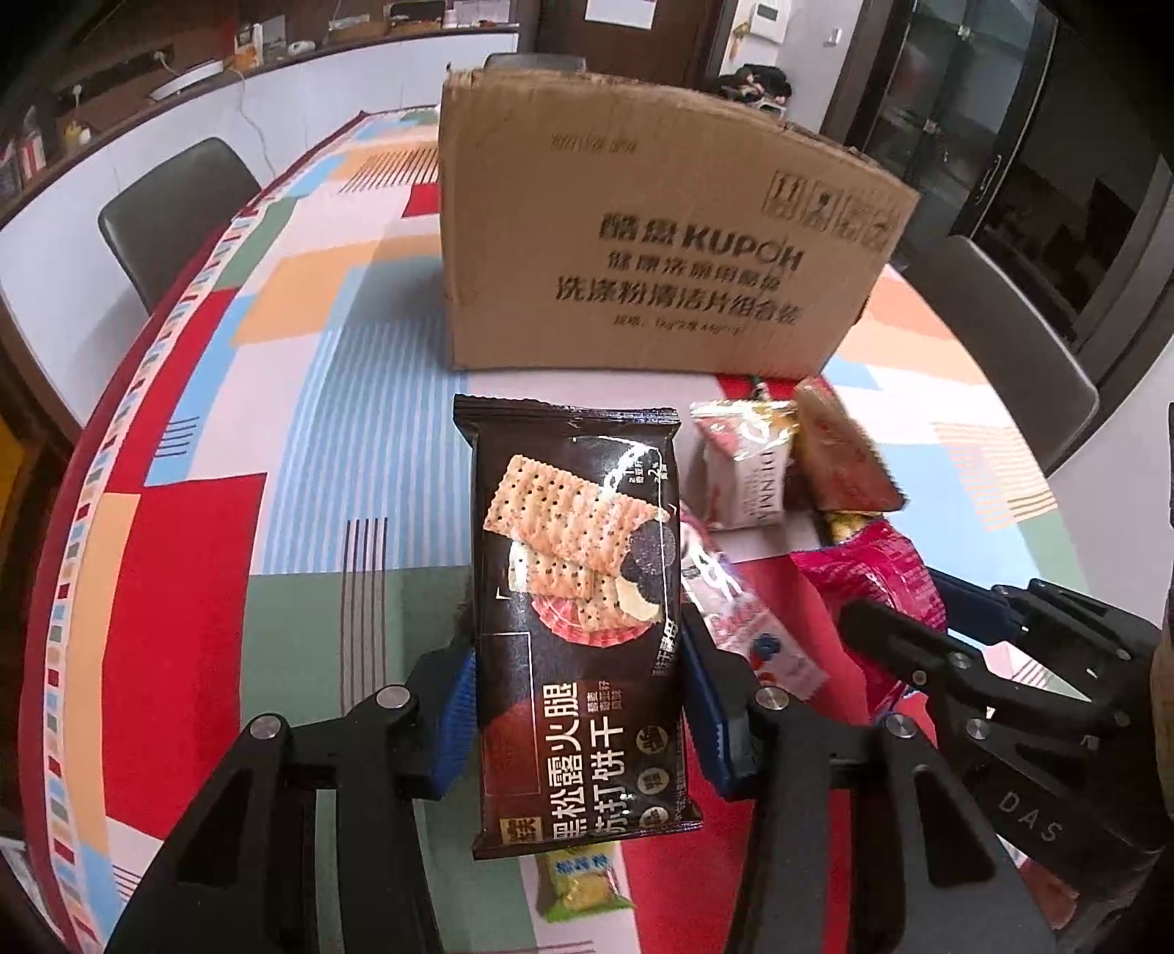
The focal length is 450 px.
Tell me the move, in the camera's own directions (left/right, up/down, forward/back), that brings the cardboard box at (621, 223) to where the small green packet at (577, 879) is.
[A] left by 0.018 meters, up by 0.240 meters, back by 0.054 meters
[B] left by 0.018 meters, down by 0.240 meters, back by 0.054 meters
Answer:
B
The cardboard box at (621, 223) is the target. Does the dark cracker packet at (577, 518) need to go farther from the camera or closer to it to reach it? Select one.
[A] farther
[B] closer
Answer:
A
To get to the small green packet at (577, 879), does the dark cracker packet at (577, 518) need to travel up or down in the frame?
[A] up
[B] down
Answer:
B
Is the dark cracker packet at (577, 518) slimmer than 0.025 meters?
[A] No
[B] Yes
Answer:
A
